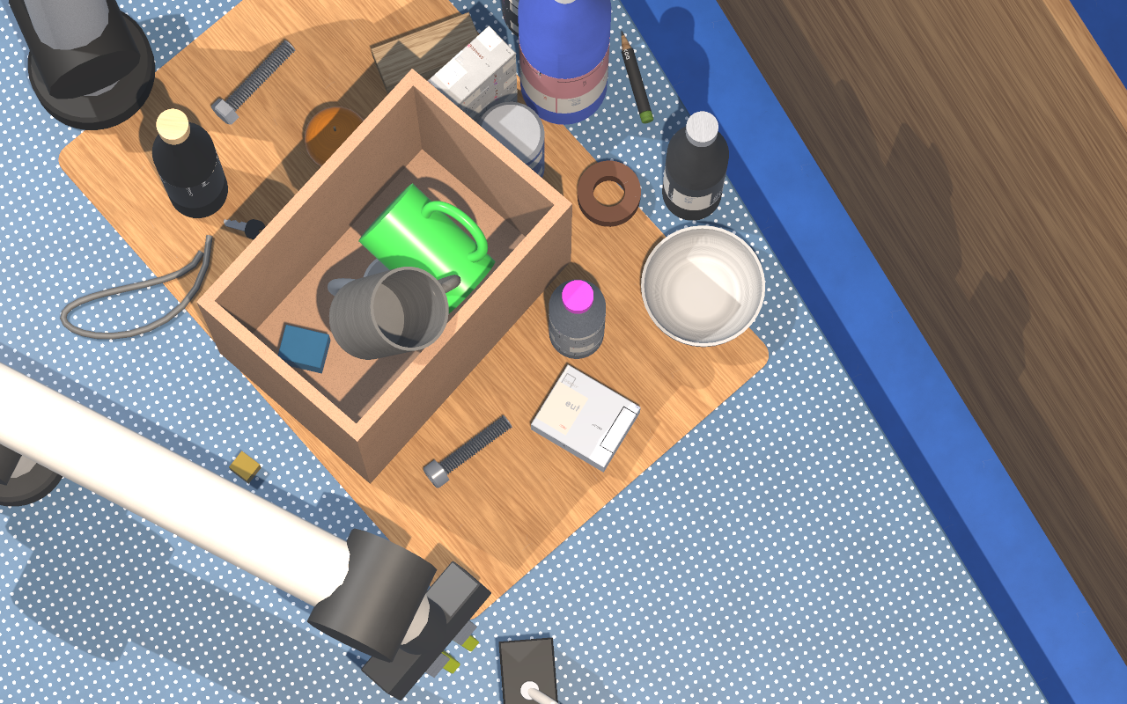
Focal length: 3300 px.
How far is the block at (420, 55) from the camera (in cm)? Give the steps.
True size ≈ 10.6 cm
Opposite edges: (379, 71), (478, 34)
Size in the image = sqrt((478 - 379)^2 + (71 - 34)^2) = 106 px
Depth = focal length * true size / size in the image = 3300 * 10.6 / 106 = 330.0 cm
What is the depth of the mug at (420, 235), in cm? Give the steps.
True size ≈ 11.2 cm
Opposite edges: (387, 208), (478, 284)
Size in the image = sqrt((478 - 387)^2 + (284 - 208)^2) = 119 px
Depth = focal length * true size / size in the image = 3300 * 11.2 / 119 = 310.6 cm
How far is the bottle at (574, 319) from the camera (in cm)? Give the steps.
True size ≈ 5.4 cm
Opposite edges: (548, 319), (605, 319)
Size in the image = 605 - 548 = 57 px
Depth = focal length * true size / size in the image = 3300 * 5.4 / 57 = 312.6 cm
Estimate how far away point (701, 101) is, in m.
4.038
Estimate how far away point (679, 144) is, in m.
3.145
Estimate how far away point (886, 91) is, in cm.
352.6
